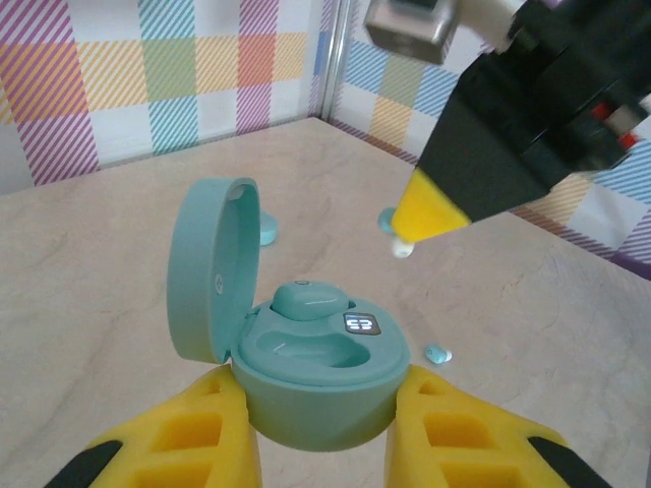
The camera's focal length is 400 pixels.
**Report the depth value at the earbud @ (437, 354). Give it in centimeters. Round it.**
The camera is 40cm from the earbud @ (437, 354).

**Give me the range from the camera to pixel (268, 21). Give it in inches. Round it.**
I'd say 28in.

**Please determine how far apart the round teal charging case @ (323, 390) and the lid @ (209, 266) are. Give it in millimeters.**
About 29mm, straight-line.

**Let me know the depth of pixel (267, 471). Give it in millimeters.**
Somewhere near 292mm.

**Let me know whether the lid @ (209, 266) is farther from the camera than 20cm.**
No.

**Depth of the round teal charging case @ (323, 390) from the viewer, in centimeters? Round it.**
I'd estimate 7cm.

